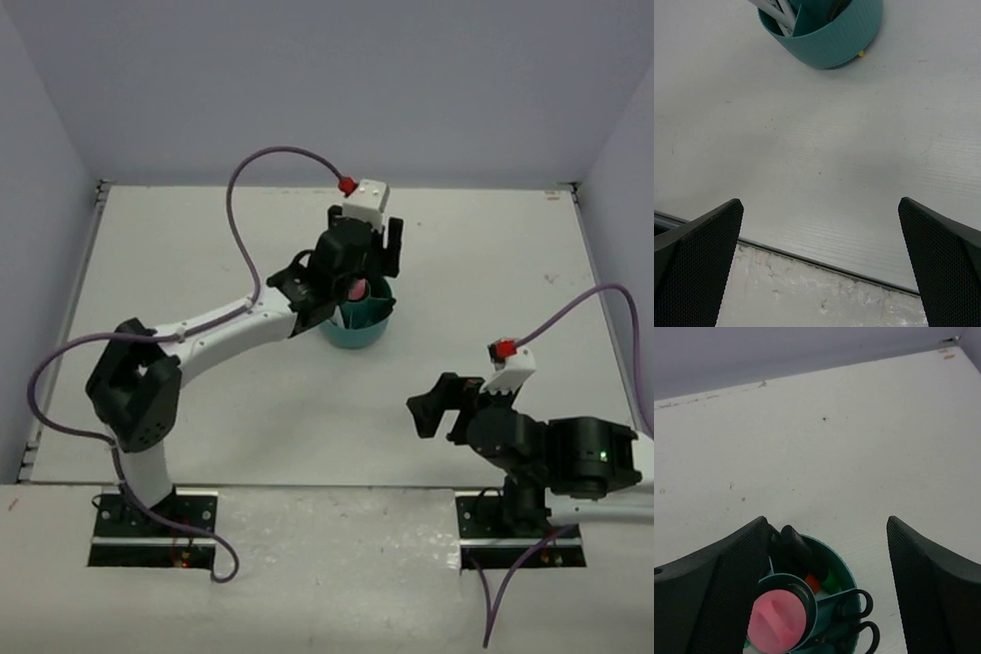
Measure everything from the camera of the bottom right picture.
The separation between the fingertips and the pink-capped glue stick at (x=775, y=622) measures 77 mm.
